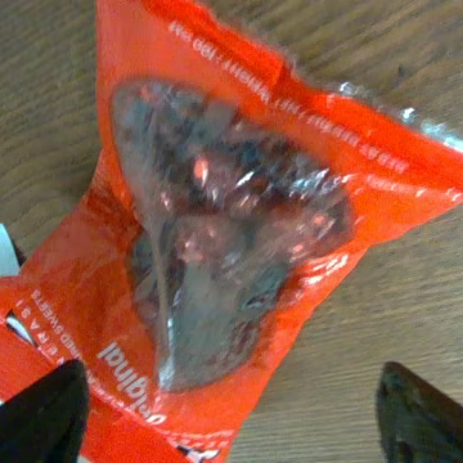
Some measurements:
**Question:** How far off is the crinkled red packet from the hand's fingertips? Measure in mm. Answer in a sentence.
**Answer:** It's 49 millimetres.

